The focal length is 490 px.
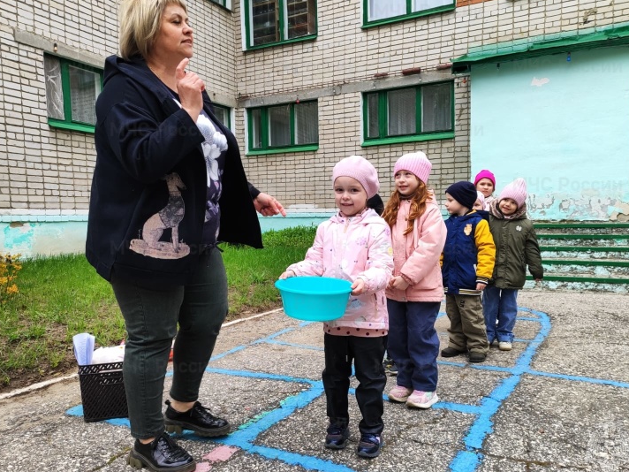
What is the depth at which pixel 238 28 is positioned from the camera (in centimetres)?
1303

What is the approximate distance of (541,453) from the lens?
2.39 meters

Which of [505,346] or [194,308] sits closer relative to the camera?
[194,308]

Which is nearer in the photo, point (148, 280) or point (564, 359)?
point (148, 280)

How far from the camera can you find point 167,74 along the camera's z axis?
2.29 metres

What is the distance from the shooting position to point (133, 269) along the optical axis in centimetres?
203

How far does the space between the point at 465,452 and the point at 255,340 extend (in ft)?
9.04

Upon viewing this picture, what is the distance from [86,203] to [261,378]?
694 centimetres

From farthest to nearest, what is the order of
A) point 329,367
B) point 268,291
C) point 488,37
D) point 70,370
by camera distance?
point 488,37 → point 268,291 → point 70,370 → point 329,367

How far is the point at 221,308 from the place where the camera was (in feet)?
8.11

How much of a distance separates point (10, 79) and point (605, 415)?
29.8ft

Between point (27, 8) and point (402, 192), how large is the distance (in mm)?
8083

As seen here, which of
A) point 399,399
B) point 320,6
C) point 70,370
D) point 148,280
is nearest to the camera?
point 148,280

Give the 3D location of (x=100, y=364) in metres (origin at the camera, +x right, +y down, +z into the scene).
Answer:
(-1.24, 0.75, 2.87)

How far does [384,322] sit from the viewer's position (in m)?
2.47

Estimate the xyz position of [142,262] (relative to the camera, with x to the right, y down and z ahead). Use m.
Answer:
(-0.71, 0.11, 2.03)

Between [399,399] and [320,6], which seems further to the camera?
[320,6]

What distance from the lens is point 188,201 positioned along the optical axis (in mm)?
2127

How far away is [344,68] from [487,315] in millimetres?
8362

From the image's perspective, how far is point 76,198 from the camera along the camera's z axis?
904cm

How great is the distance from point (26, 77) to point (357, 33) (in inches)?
267

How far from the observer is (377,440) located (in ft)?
7.97

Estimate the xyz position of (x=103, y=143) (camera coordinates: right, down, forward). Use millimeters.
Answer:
(-873, -382, 2063)
